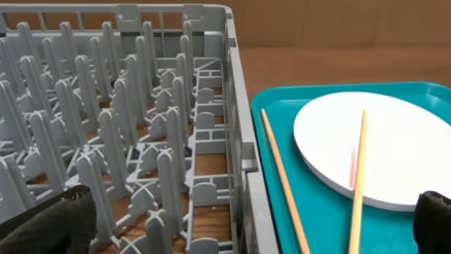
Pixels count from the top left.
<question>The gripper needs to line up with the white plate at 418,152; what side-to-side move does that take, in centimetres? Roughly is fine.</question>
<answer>right by 18 centimetres</answer>
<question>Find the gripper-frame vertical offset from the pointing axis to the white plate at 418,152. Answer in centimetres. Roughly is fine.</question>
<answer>down by 15 centimetres</answer>
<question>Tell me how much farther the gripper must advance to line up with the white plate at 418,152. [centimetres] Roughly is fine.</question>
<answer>22 centimetres</answer>
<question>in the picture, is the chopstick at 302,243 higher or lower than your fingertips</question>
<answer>lower</answer>
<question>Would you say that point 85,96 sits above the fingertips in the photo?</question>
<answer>yes</answer>
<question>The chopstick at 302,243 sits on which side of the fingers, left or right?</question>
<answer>right</answer>
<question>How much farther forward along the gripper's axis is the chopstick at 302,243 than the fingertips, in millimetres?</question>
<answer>113 millimetres</answer>
